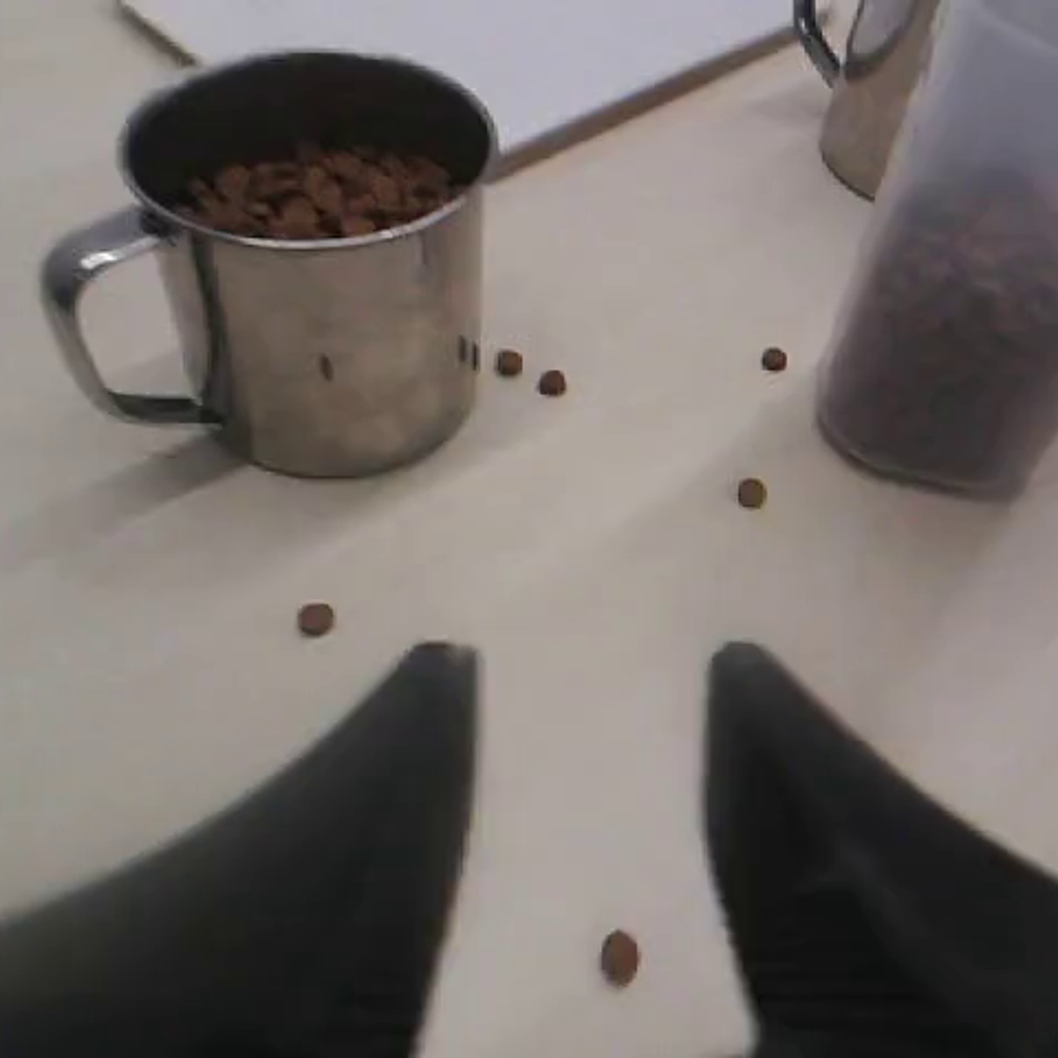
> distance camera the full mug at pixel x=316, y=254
The full mug at pixel x=316, y=254 sits 0.224 m from the camera.
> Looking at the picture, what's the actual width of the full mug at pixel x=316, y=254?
The width of the full mug at pixel x=316, y=254 is 0.092 m.
